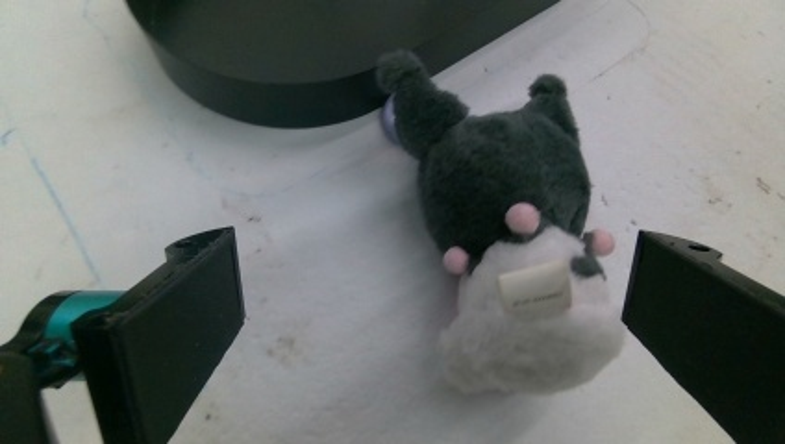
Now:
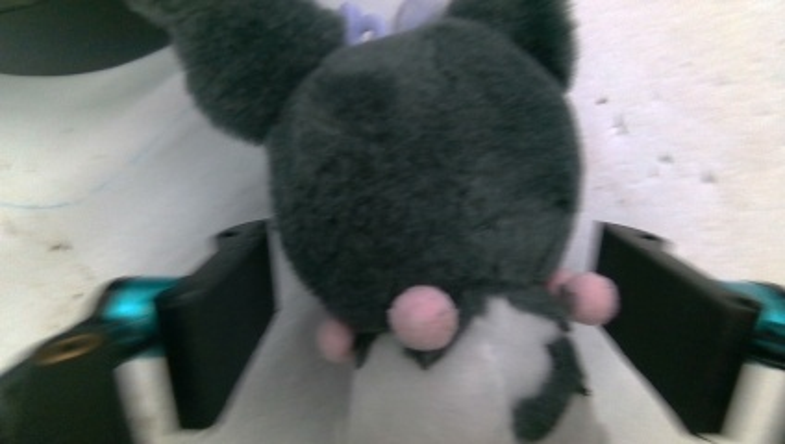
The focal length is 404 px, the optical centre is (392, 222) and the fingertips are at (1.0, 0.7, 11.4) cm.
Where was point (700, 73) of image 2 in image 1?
[646, 179]
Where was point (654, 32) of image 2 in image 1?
[618, 155]
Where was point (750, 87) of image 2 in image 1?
[676, 191]
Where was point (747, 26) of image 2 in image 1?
[667, 160]
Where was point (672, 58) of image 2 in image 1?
[630, 170]
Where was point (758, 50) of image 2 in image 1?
[676, 173]
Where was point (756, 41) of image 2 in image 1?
[674, 168]
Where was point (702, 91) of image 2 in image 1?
[649, 189]
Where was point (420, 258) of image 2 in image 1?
[522, 191]
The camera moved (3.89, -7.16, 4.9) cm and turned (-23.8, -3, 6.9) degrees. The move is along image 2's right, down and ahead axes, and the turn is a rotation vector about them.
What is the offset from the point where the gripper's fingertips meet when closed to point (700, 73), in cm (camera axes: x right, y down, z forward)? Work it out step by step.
In image 1: (646, 179)
Lens distortion: small
Without the rotation = (646, 179) rotated by (23.8, 3, -6.9) degrees = (704, -57)
Disparity in y = -57 − 73 = -130 px
Pixels from centre = -57 − 222 = -279 px
Depth = (focal length × move down − pixels from centre × move ahead) ÷ disparity = (404 × (-7.16) − (-279) × 4.9) ÷ (-130) = (-2892.64 − (-1367.1)) ÷ (-130) = -1525.54 ÷ (-130) = 11.7 cm
Right of the camera = (x − centre x) × depth ÷ focal length = (700 − 392) × 11.7 ÷ 404 = 8.9 cm
Down from the camera = (y − centre y) × depth ÷ focal length = (73 − 222) × 11.7 ÷ 404 = -4.3 cm
From the fingertips = (right, down, depth) − fingertips = (8.9, -4.3, 11.7) − (1.0, 0.7, 11.4) = (7.9, -5.0, 0.3) cm
If I closed now, would that point be between the fingertips? no
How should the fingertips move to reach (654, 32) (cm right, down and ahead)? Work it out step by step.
In image 1: (618, 155)
Lens distortion: small
Without the rotation = (618, 155) rotated by (23.8, 3, -6.9) degrees = (673, -87)
Disparity in y = -87 − 32 = -119 px
Pixels from centre = -87 − 222 = -309 px
Depth = (focal length × move down − pixels from centre × move ahead) ÷ disparity = (404 × (-7.16) − (-309) × 4.9) ÷ (-119) = (-2892.64 − (-1514.1)) ÷ (-119) = -1378.54 ÷ (-119) = 11.6 cm
Right of the camera = (x − centre x) × depth ÷ focal length = (654 − 392) × 11.6 ÷ 404 = 7.5 cm
Down from the camera = (y − centre y) × depth ÷ focal length = (32 − 222) × 11.6 ÷ 404 = -5.5 cm
From the fingertips = (right, down, depth) − fingertips = (7.5, -5.5, 11.6) − (1.0, 0.7, 11.4) = (6.5, -6.2, 0.2) cm
If I closed now, would that point be between the fingertips? no
